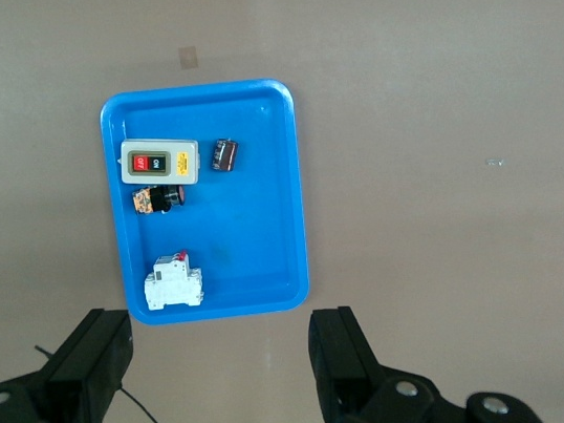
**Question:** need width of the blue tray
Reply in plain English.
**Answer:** roughly 26.2 cm

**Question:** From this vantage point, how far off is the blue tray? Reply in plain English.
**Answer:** Approximately 60.3 cm.

